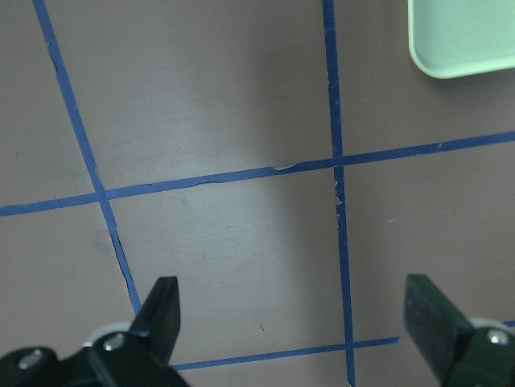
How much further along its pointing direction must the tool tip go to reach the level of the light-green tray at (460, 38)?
Approx. 208 millimeters.
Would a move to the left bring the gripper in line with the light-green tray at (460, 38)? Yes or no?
no
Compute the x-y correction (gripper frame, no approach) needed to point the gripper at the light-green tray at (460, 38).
Right 158 millimeters / up 136 millimeters.
